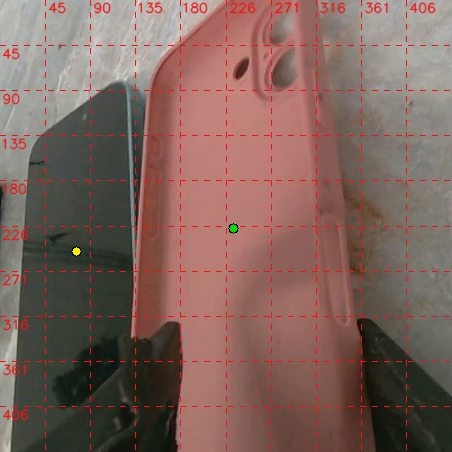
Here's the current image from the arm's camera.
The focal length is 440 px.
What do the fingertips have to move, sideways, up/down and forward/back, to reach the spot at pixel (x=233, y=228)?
left 1 centimeter / up 1 centimeter / forward 3 centimeters
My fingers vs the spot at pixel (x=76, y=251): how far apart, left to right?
left 7 centimeters
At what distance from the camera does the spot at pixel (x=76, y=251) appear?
around 16 centimeters
